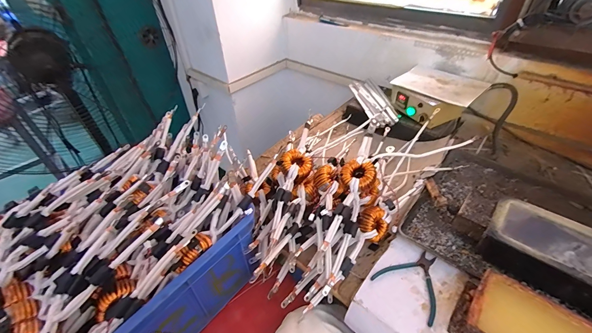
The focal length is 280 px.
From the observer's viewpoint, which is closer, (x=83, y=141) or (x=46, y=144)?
(x=46, y=144)

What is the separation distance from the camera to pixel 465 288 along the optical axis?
549 mm

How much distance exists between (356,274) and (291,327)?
0.178 meters

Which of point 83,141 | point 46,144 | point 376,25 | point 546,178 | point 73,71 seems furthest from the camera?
point 83,141

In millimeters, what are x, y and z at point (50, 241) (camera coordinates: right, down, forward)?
(-418, 127, 471)

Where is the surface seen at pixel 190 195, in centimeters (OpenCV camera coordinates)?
(-24.2, 6.6, 63.4)

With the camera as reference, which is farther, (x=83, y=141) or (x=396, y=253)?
(x=83, y=141)

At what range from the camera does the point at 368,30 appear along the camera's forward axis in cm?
117.1

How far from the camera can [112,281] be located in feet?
1.504

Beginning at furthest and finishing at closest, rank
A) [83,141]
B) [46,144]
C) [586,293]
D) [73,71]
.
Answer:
[83,141] → [46,144] → [73,71] → [586,293]

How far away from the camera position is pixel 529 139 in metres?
0.918

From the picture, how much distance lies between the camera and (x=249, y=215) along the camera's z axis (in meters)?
0.562

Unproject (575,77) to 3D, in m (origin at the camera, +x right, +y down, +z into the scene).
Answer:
(0.790, -0.251, 0.781)

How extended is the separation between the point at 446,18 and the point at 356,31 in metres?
0.355

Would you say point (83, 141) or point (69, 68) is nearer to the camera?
point (69, 68)

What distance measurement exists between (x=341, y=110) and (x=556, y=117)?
676mm

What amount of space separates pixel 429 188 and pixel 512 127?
19.67 inches

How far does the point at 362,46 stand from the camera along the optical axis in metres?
1.212

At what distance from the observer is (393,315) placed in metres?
0.520

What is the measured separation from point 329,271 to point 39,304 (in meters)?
0.492

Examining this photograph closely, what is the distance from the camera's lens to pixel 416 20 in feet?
3.449

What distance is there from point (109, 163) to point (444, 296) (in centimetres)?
80.8

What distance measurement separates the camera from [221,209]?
1.843 feet
